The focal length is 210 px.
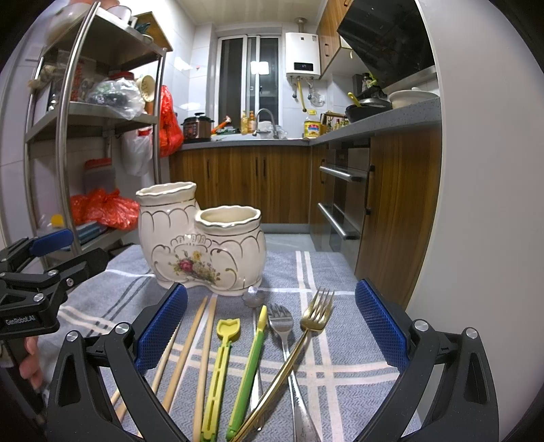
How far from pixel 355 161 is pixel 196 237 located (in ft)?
2.116

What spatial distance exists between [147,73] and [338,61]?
149.4 cm

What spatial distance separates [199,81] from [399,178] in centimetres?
217.7

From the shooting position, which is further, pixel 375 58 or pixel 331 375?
pixel 375 58

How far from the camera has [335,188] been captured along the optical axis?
3.162 ft

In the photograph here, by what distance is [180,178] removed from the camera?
1.640m

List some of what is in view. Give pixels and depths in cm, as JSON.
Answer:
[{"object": "silver spoon", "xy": [253, 299], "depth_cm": 24.2}, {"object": "silver fork", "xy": [282, 326], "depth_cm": 18.2}, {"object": "painted flower spray", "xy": [195, 268], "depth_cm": 23.9}, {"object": "gold fork", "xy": [313, 321], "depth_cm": 20.3}]

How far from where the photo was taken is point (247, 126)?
6.609 ft

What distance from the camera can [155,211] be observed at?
0.216 meters

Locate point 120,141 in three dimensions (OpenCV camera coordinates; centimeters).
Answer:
(-88.4, -48.2, 90.5)

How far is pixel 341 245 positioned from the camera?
0.871 meters

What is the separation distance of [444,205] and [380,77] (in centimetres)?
145.3

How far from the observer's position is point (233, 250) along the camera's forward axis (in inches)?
8.77

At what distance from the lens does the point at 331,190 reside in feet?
3.407

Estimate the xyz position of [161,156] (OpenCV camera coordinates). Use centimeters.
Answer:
(-83.4, -51.4, 135.6)

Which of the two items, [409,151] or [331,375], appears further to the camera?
[409,151]

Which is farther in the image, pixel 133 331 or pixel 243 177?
pixel 243 177

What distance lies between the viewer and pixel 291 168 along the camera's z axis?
5.286 ft
